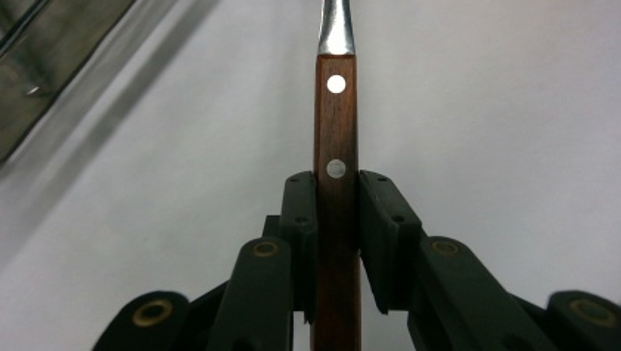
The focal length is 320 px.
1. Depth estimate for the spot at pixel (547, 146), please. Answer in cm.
About 13.5 cm.
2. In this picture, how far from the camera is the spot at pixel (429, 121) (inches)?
Close to 5.2 in.
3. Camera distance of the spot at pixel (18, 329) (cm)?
12.1 cm, roughly.
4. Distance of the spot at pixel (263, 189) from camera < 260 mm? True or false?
true
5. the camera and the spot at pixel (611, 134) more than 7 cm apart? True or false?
true
